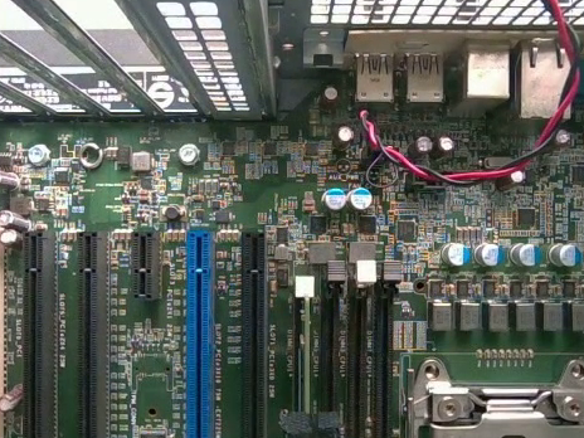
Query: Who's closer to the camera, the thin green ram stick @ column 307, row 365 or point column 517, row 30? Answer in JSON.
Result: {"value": "point column 517, row 30"}
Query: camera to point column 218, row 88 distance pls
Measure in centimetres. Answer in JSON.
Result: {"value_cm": 15.4}
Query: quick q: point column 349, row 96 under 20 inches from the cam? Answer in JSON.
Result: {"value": true}
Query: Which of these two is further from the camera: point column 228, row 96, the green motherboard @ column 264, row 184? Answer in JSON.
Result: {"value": "green motherboard @ column 264, row 184"}
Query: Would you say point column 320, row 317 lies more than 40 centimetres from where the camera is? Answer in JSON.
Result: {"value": false}
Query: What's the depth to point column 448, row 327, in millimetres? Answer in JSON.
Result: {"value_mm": 186}
